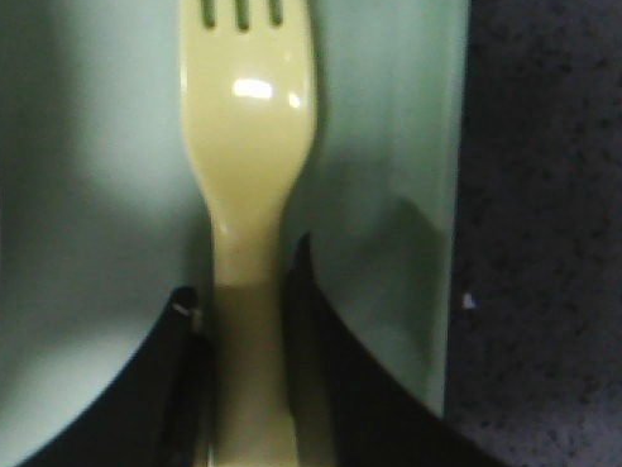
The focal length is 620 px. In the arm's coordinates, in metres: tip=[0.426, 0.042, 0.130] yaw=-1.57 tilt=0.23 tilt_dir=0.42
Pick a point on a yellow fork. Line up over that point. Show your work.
Yellow fork: at (245, 77)
Going straight down, the gripper lands at: (250, 334)
Offset right in the image ≈ 0.000 m
Offset up in the image ≈ 0.048 m
Image right, in the arm's axes = (cos(yaw), sin(yaw)) = (cos(-1.57), sin(-1.57)) = (0.001, -1.000)
Image up, in the arm's axes = (-sin(yaw), cos(yaw)) = (1.000, 0.001)
Move = offset right · image right + offset up · image up = 0.000 · (0.001, -1.000) + 0.048 · (1.000, 0.001) = (0.048, 0.000) m
Goal = tip + move = (0.426, 0.042) + (0.048, 0.000) = (0.474, 0.042) m
Distance to move = √(0.048² + 0.000²) = 0.048 m
Lined up before moving (within 0.02 m)? 0.048 ≥ 0.02, so no
